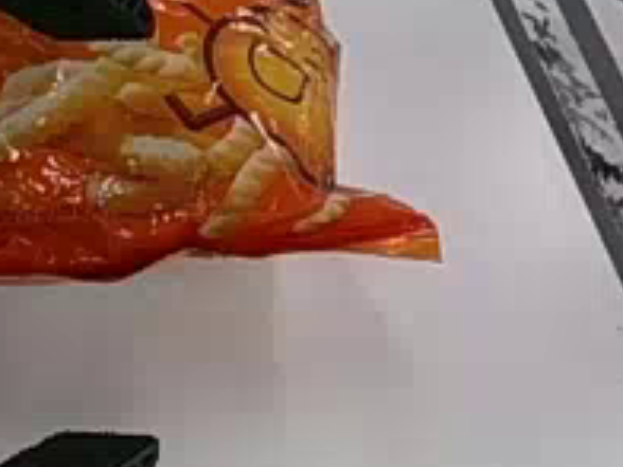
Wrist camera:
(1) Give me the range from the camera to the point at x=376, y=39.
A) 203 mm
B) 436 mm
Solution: B) 436 mm
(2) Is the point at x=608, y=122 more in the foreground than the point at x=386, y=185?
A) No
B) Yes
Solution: A) No
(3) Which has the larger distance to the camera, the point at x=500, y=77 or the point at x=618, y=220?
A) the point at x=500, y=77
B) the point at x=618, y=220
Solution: B) the point at x=618, y=220
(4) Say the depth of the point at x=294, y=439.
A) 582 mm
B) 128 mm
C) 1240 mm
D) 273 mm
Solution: D) 273 mm
